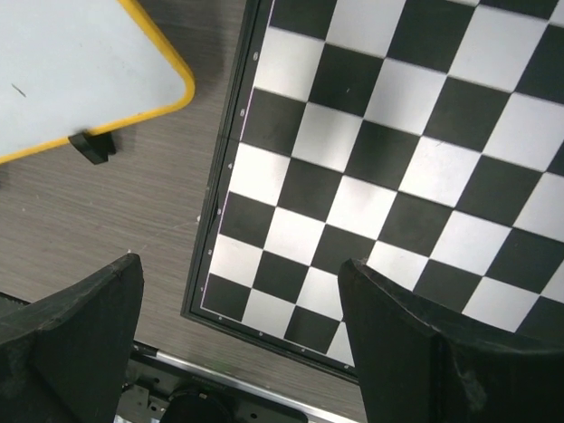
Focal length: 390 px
The camera sees the spot at column 234, row 371 at a depth of 14.2 inches.
From where the picture was taken, the checkered mat at column 430, row 150 is about 9.6 inches away.
The spot at column 509, row 342 lies at roughly 2.8 inches from the camera.
The vector from the spot at column 494, row 276 to the checkered mat at column 430, row 150 has a length of 3.7 inches.
The straight-line distance between the spot at column 509, row 342 and the spot at column 234, row 371 is 12.9 inches.
The spot at column 133, row 204 is at a depth of 12.5 inches.
